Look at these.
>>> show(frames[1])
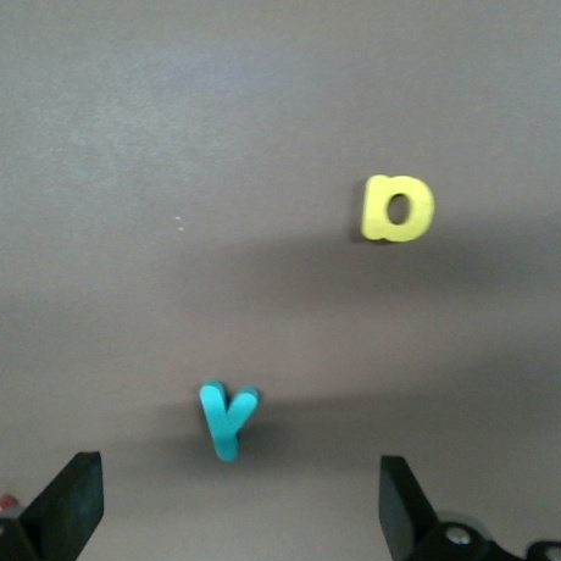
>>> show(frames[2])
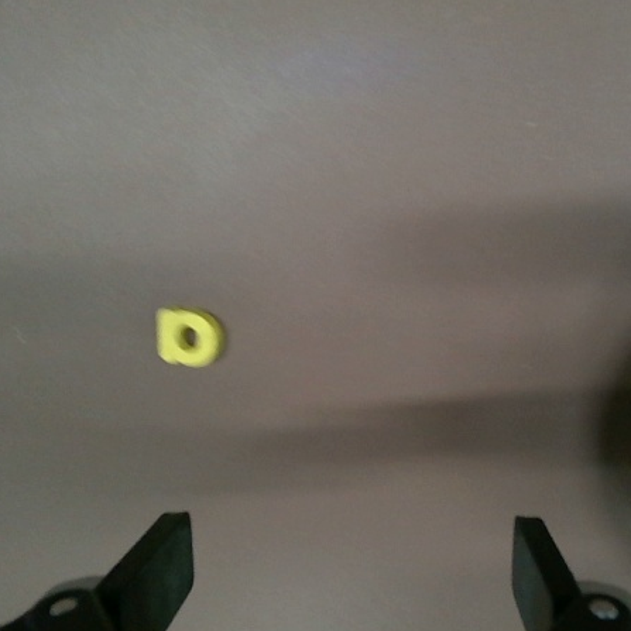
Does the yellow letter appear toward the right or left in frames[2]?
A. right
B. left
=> B
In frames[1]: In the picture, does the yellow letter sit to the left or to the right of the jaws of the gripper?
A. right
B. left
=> A
